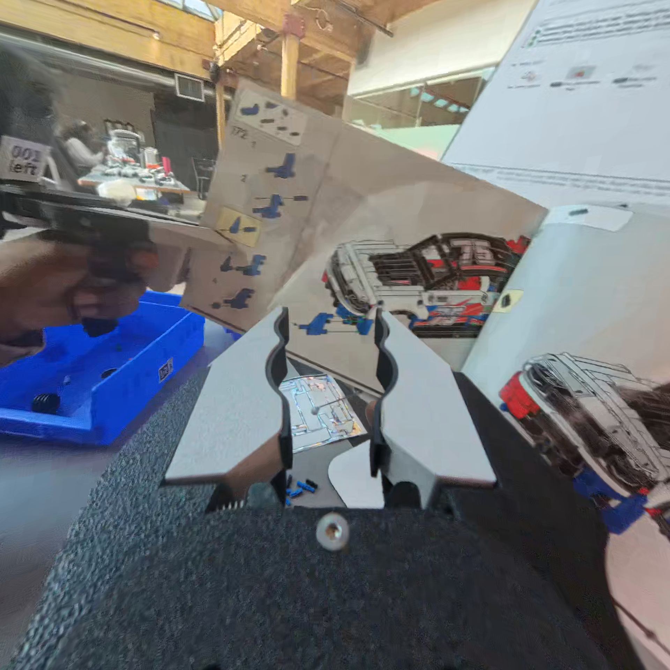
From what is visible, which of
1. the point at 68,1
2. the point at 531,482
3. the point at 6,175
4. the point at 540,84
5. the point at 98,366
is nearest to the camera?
the point at 531,482

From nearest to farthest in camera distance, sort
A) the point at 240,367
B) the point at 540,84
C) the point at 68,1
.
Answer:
the point at 240,367 < the point at 540,84 < the point at 68,1

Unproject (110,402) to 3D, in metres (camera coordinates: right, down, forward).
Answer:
(-0.285, 0.086, 0.357)

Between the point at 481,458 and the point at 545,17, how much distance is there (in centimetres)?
42.5

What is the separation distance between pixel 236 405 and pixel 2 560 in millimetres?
389

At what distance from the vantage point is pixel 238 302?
0.833 feet

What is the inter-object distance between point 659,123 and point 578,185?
0.197ft

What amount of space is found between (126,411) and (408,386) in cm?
45.2

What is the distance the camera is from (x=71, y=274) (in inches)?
8.70

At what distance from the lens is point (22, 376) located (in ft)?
1.39

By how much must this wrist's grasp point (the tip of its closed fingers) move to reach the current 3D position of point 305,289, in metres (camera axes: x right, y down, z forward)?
(-0.026, -0.026, 0.094)

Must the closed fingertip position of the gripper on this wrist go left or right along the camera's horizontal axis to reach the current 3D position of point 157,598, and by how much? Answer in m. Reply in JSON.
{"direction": "left", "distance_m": 0.027}

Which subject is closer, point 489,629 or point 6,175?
point 489,629

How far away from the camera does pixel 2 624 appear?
0.23m

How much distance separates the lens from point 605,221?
0.19 metres

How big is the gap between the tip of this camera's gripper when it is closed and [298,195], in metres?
0.13

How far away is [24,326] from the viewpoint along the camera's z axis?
0.23m

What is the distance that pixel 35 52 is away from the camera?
14.031 ft

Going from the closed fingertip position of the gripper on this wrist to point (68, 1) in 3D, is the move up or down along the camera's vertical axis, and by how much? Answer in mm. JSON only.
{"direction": "up", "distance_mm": 5122}

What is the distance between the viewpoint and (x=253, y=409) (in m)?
0.08

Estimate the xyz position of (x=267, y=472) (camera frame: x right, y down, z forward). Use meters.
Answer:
(-0.017, 0.035, 0.071)

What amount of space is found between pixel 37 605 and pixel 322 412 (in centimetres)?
34.5

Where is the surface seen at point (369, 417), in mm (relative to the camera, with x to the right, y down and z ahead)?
(42, 101, 342)

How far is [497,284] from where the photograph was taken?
23.3 cm

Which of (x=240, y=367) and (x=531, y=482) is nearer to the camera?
(x=531, y=482)

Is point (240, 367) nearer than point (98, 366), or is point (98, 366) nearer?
point (240, 367)

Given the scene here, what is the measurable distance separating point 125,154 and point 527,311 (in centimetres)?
530.6
